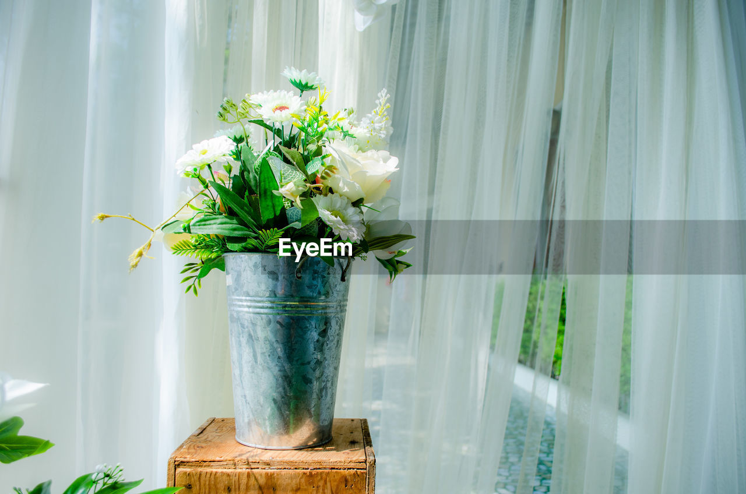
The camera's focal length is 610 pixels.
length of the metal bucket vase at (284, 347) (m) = 0.240
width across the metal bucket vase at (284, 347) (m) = 0.139
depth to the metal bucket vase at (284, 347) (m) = 0.751
